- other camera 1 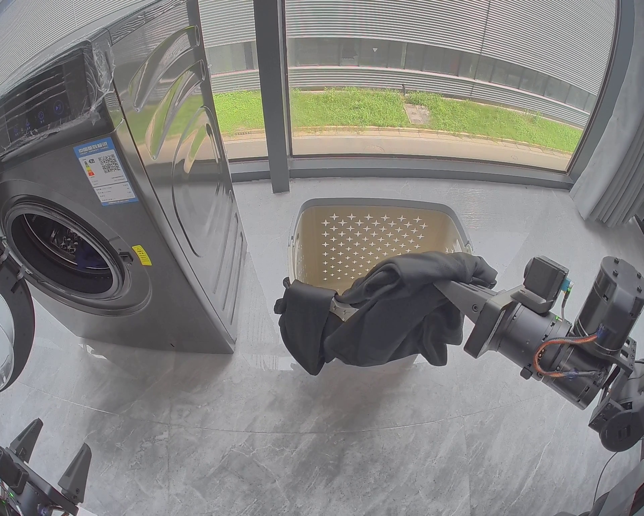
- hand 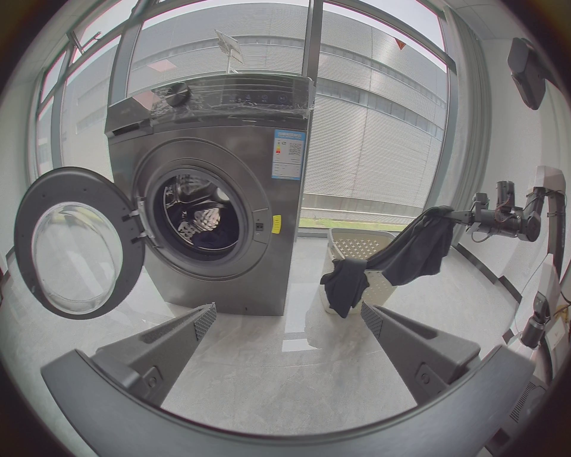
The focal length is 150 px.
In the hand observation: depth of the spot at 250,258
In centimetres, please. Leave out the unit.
46.9
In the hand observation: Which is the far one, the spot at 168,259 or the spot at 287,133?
spot at 168,259
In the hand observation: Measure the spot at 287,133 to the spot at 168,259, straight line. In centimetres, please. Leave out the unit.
55.6
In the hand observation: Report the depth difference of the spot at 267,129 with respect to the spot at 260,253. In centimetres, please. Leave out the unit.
-16.4
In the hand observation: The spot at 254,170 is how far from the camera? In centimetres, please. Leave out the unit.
33.8
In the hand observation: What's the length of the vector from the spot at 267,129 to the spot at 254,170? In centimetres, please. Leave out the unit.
9.5
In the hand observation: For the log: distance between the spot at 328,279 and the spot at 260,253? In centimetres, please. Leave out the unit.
28.3
